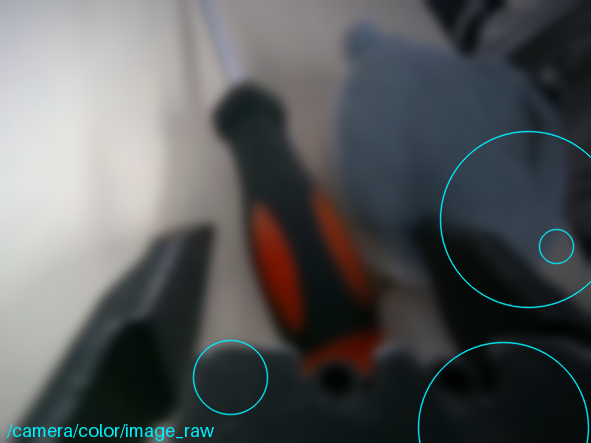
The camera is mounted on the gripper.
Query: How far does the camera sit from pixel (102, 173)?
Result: About 119 mm
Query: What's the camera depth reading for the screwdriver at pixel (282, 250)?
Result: About 88 mm
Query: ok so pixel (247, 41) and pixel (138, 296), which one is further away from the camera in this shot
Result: Pixel (247, 41)
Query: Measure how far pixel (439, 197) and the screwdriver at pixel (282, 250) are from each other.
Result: About 48 mm
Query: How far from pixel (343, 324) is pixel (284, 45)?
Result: About 147 mm
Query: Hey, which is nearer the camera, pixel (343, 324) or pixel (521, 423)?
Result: Pixel (521, 423)
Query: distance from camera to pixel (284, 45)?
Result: About 178 mm
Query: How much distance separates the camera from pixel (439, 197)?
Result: About 102 mm
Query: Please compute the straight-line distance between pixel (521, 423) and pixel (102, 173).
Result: About 124 mm
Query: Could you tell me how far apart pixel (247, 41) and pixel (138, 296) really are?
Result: About 142 mm
